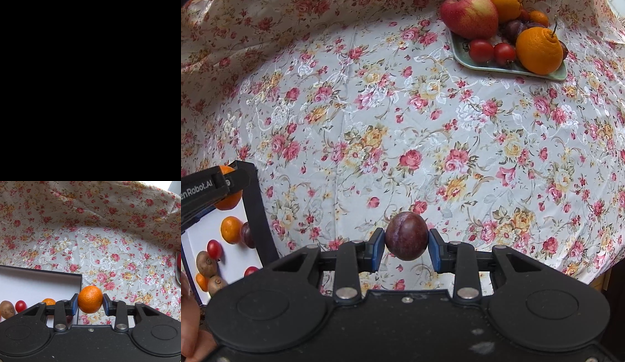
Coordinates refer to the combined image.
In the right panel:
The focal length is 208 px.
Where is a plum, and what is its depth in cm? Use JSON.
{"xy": [406, 235], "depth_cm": 12.1}
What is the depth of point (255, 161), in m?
0.243
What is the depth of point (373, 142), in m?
0.231
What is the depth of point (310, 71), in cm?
24.5
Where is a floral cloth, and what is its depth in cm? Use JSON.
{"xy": [403, 125], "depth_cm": 23.0}
